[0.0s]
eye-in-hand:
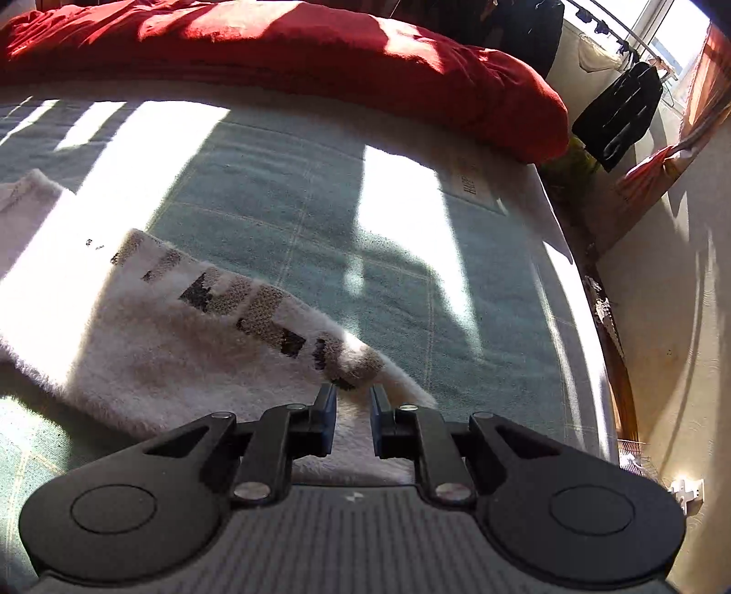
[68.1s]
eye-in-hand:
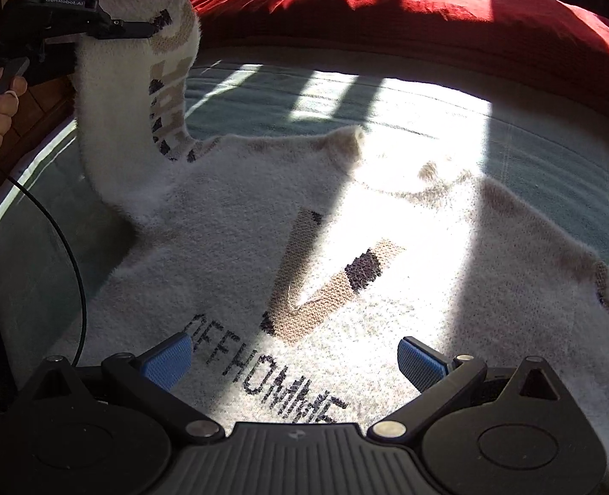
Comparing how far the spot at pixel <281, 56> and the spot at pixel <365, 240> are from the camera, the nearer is the spot at pixel <365, 240>.
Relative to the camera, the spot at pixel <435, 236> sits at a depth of 262 mm.
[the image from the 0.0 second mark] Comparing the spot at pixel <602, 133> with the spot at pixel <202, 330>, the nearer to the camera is the spot at pixel <202, 330>.
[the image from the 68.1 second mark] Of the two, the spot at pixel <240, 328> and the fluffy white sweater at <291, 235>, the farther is the fluffy white sweater at <291, 235>.
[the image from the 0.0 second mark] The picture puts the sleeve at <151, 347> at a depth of 232 mm.
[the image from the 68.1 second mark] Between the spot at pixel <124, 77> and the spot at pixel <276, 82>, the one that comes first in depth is the spot at pixel <124, 77>.
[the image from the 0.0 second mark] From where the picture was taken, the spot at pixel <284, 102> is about 523 mm away.
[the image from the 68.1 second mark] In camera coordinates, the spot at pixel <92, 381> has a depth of 73 mm.
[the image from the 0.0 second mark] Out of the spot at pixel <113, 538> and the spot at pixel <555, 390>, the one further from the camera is the spot at pixel <555, 390>.
